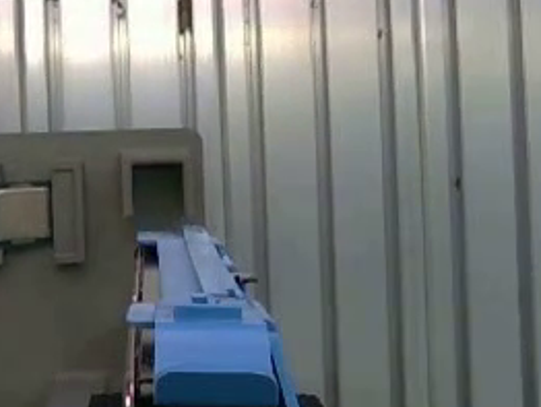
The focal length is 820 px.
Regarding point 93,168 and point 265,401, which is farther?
point 93,168

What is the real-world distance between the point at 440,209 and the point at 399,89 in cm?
7.7

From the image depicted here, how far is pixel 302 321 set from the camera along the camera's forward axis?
51.1cm

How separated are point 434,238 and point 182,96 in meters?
0.175

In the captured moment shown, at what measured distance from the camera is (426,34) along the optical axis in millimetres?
509

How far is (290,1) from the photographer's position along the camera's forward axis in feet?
1.624

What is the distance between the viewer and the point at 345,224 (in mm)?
510

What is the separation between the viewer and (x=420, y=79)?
513mm

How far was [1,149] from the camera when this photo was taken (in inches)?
18.34

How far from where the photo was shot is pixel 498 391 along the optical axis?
0.533 meters

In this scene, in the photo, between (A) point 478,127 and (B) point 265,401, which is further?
(A) point 478,127

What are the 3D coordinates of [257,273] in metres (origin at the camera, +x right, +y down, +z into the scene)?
(-0.009, 0.041, 0.505)

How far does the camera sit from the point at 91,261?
47.8cm

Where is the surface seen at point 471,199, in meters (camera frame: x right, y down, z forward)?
(0.120, -0.004, 0.522)

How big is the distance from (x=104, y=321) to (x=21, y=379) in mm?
59

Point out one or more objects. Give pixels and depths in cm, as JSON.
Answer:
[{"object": "grey fixture plate", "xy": [27, 292], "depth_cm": 47.3}, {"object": "slatted aluminium table", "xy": [521, 234], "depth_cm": 52.9}, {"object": "chip", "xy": [23, 213], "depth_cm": 46.2}]

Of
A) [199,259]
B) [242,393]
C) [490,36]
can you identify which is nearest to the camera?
[242,393]

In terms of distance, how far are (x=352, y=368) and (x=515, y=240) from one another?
0.126m
